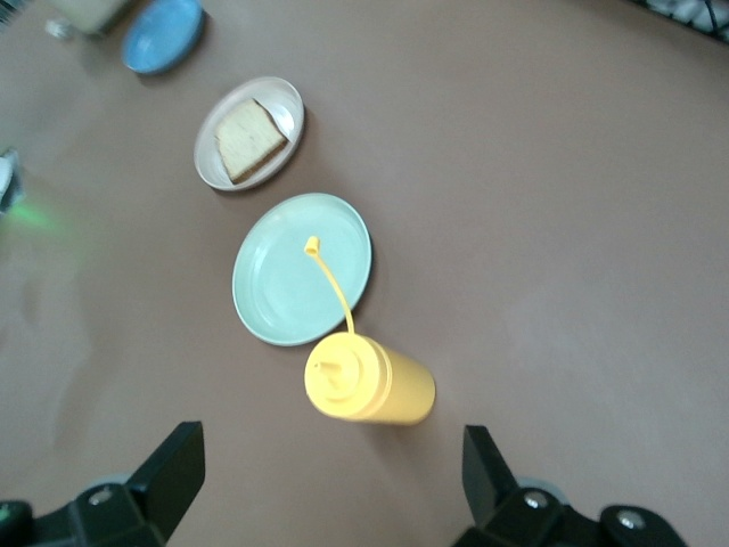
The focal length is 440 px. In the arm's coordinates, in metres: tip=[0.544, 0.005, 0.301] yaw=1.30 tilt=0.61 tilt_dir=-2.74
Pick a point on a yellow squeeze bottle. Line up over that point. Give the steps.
Yellow squeeze bottle: at (358, 381)
Spot straight below the gripper: (479, 433)
Gap right in the image ≈ -0.053 m
Gap up in the image ≈ 0.036 m
Image right, in the arm's axes = (cos(yaw), sin(yaw)) = (cos(1.30), sin(1.30)) = (0.267, 0.964)
Image up, in the arm's axes = (-sin(yaw), cos(yaw)) = (-0.964, 0.267)
Move = gap right * image right + gap up * image up = -0.053 * (0.267, 0.964) + 0.036 * (-0.964, 0.267) = (-0.049, -0.041) m
New position = tip + move = (0.544, 0.005) + (-0.049, -0.041) = (0.495, -0.036) m
Length of the move = sqrt((-0.049)^2 + (-0.041)^2) = 0.064 m
Lined up to begin with (within 0.02 m)? 0.064 >= 0.02, so no
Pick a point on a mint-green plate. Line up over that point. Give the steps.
Mint-green plate: at (287, 304)
Spot straight below the gripper: (479, 433)
Gap right in the image ≈ -0.223 m
Gap up in the image ≈ 0.156 m
Image right, in the arm's axes = (cos(yaw), sin(yaw)) = (cos(1.30), sin(1.30)) = (0.267, 0.964)
Image up, in the arm's axes = (-sin(yaw), cos(yaw)) = (-0.964, 0.267)
Move = gap right * image right + gap up * image up = -0.223 * (0.267, 0.964) + 0.156 * (-0.964, 0.267) = (-0.210, -0.173) m
New position = tip + move = (0.544, 0.005) + (-0.210, -0.173) = (0.334, -0.168) m
Length of the move = sqrt((-0.210)^2 + (-0.173)^2) = 0.272 m
Lined up to begin with (within 0.02 m)? 0.272 >= 0.02, so no
